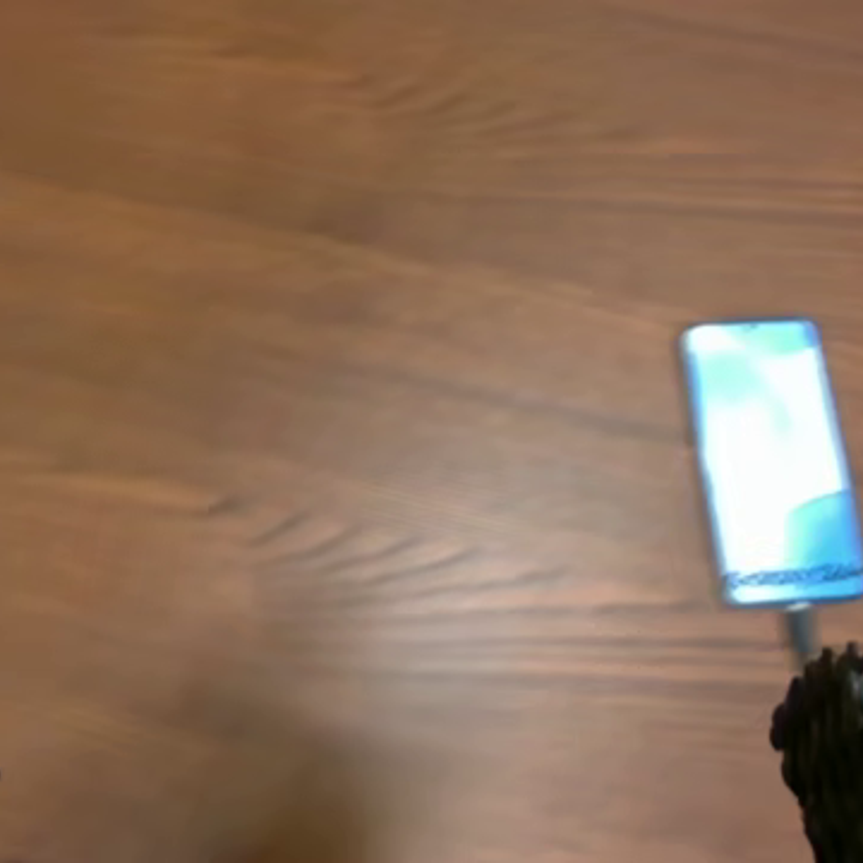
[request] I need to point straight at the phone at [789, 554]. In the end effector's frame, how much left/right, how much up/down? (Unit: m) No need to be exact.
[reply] Go 0.23 m right and 0.17 m down.
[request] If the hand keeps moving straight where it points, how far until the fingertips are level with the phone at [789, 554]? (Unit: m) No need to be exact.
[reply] I'd say 0.27 m.
